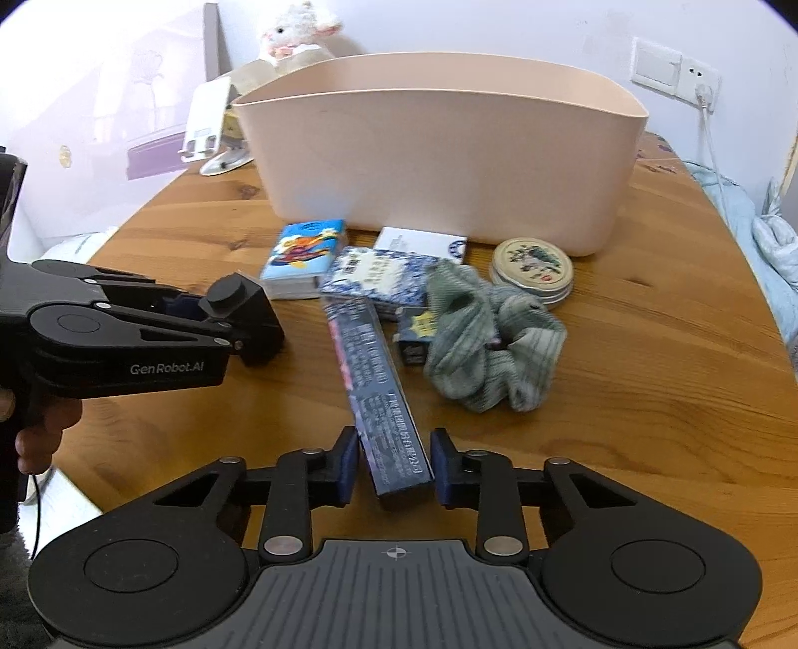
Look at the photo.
I'm curious how wide the long dark box at [386, 429] is. Report lengths in cm. Round it. Spell it out.
=> two centimetres
depth of the long dark box at [386, 429]
Report lengths in cm. Round it. Spell it out.
=> fourteen centimetres
i need the depth for the green checked cloth at [497, 343]
Report lengths in cm. Round it. Spell it out.
=> sixteen centimetres
